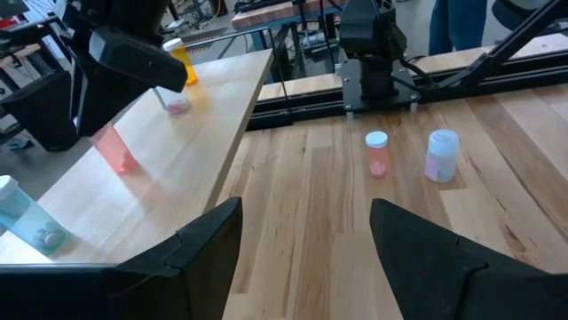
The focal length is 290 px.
**Measuring each object's horizontal distance from the right edge of the image, which is farther, the white cap at (x=377, y=138) or the pink bottle at (x=107, y=141)?
Options: the pink bottle | the white cap**
the pink bottle

**If a box is put right beside the white cap at (x=377, y=138) on its right-hand side in the picture, is it horizontally closer to the pink bottle at (x=107, y=141) than the white cap at (x=377, y=138) is?
Options: no | yes**
no

